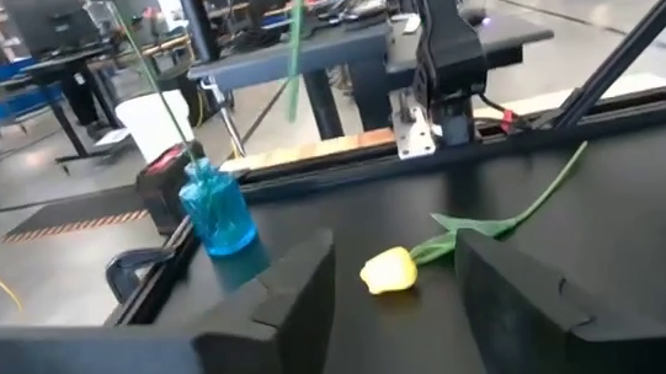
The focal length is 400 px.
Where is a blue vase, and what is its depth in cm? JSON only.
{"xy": [212, 197], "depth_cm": 44.3}
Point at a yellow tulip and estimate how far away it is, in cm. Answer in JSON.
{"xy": [389, 271], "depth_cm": 34.6}
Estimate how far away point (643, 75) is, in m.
0.625
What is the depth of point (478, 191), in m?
0.466
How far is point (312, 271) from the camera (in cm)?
7.6
